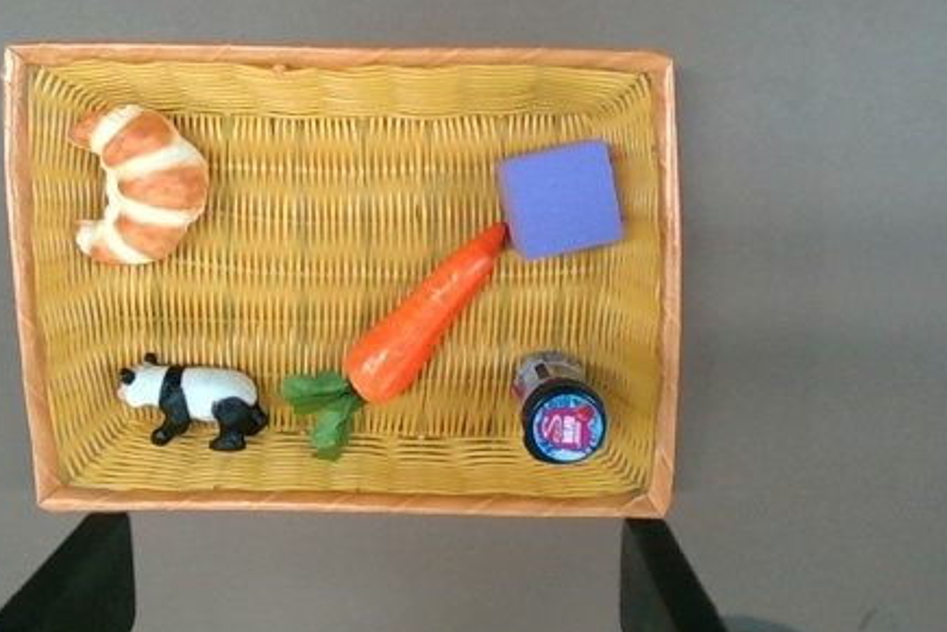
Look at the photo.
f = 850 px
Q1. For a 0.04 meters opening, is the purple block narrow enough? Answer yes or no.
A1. No

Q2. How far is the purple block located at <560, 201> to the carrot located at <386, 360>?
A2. ~0.146 meters

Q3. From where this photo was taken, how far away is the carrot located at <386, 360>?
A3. ~0.527 meters

